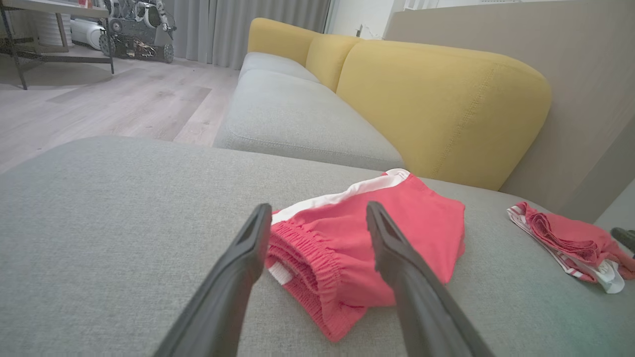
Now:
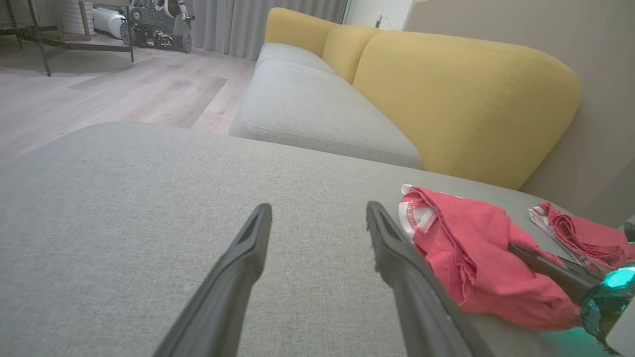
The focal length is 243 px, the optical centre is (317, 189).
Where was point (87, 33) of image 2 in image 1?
[65, 45]
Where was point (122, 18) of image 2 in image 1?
[101, 29]
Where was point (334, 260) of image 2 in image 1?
hidden
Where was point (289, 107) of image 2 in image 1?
[274, 117]
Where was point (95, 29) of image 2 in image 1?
[73, 41]
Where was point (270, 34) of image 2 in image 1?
[253, 44]
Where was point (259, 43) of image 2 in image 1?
[242, 52]
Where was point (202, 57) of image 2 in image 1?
[185, 67]
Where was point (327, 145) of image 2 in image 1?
[312, 153]
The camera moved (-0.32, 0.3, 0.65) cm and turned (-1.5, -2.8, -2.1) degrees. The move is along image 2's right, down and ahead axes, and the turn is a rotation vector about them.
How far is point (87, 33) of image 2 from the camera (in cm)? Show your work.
In image 1: (65, 45)
Lens distortion: too large to triangulate
Estimated depth ≈ 217.7 cm
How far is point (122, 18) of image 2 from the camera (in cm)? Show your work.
In image 1: (101, 29)
Lens distortion: too large to triangulate
Estimated depth ≈ 231.3 cm
